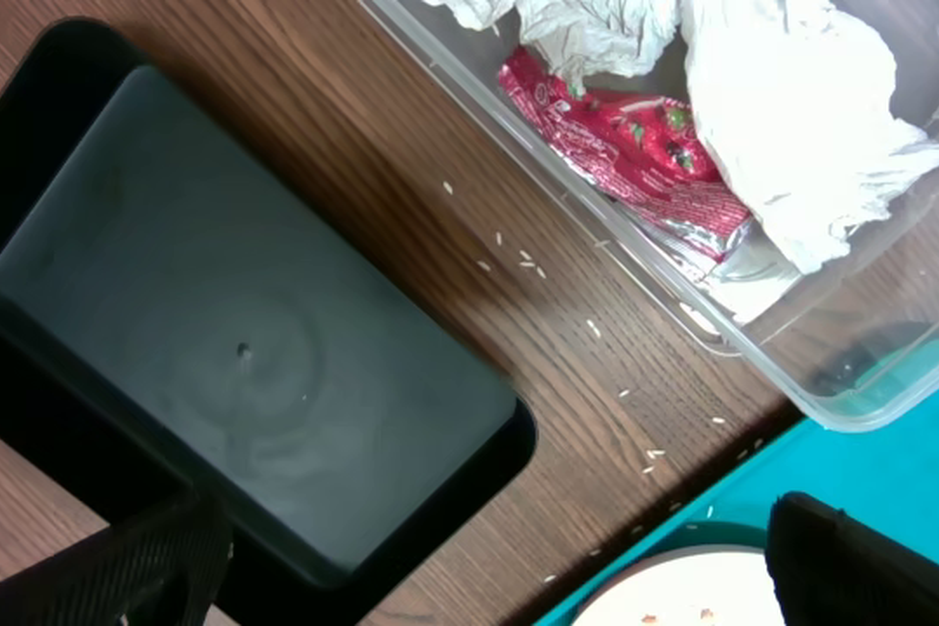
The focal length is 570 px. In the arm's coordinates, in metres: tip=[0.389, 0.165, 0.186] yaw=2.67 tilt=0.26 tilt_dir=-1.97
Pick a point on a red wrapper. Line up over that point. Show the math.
Red wrapper: pixel (621, 136)
Going straight down, the gripper lands at: (506, 307)
Error right in the picture ≈ 0.047 m
Error up in the picture ≈ 0.079 m
Picture right, in the arm's axes = (cos(yaw), sin(yaw)) = (cos(2.67), sin(2.67)) = (-0.891, 0.454)
Picture up, in the arm's axes = (-sin(yaw), cos(yaw)) = (-0.454, -0.891)
Move = error right × picture right + error up × picture up = 0.047 × (-0.891, 0.454) + 0.079 × (-0.454, -0.891) = (-0.078, -0.049) m
Target = tip + move = (0.389, 0.165) + (-0.078, -0.049) = (0.311, 0.116) m
Distance to move = √((-0.078)² + (-0.049)²) = 0.092 m
Lined up before moving (within 0.02 m)? 0.092 ≥ 0.02, so no
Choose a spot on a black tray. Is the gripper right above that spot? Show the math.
Black tray: pixel (122, 466)
Going straight down, the gripper lands at: (506, 307)
Error right in the picture ≈ -0.204 m
Error up in the picture ≈ -0.088 m
Picture right, in the arm's axes = (cos(yaw), sin(yaw)) = (cos(2.67), sin(2.67)) = (-0.891, 0.454)
Picture up, in the arm's axes = (-sin(yaw), cos(yaw)) = (-0.454, -0.891)
Move = error right × picture right + error up × picture up = -0.204 × (-0.891, 0.454) + (-0.088) × (-0.454, -0.891) = (0.222, -0.014) m
Target = tip + move = (0.389, 0.165) + (0.222, -0.014) = (0.611, 0.151) m
Distance to move = √(0.222² + (-0.014)²) = 0.222 m
Lined up (within 0.02 m)? 0.222 ≥ 0.02, so no
